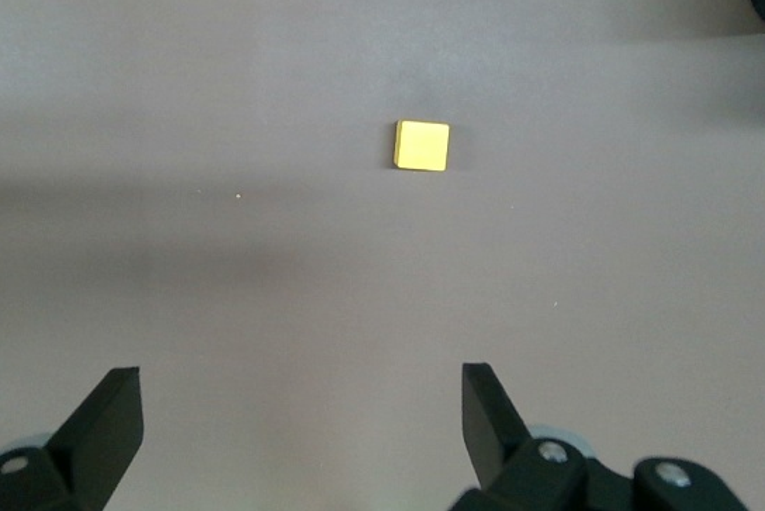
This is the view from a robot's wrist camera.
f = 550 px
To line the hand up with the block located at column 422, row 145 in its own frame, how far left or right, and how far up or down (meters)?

right by 0.102 meters, up by 0.045 meters

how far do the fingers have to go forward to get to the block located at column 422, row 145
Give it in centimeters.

approximately 41.1 centimeters

